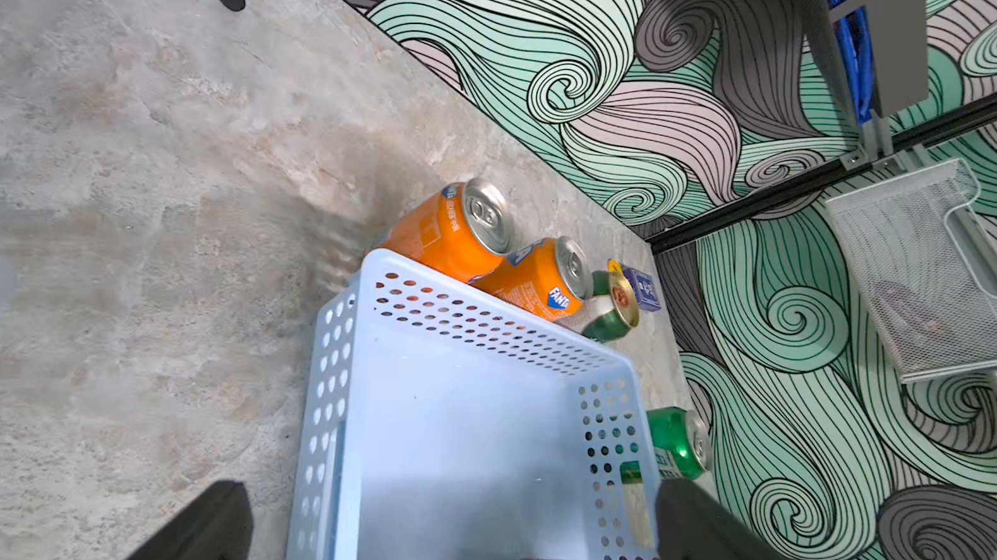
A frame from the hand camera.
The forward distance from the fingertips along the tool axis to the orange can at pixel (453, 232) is eight inches.
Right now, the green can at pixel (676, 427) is sixteen inches from the gripper tips.
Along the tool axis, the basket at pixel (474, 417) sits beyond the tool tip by eight inches.
